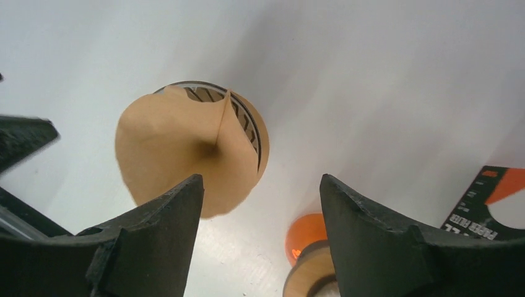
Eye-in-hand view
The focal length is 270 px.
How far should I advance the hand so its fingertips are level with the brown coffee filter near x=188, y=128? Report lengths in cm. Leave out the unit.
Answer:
7.6
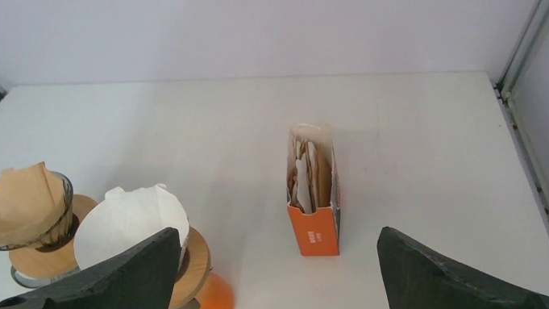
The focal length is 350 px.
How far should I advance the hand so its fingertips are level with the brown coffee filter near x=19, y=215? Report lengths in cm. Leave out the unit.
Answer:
16.0
